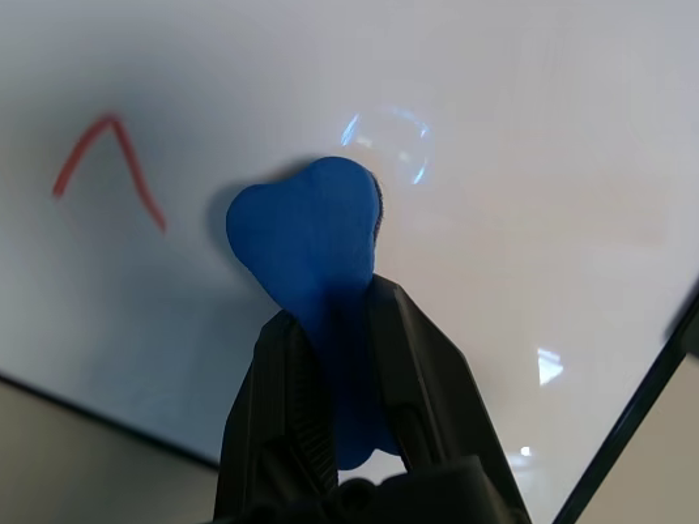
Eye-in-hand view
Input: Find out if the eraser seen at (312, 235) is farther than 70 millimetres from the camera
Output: yes
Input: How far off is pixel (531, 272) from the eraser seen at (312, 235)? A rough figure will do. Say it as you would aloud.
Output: sixty-one millimetres
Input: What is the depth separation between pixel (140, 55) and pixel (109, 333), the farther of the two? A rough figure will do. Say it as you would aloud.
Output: thirty-two millimetres
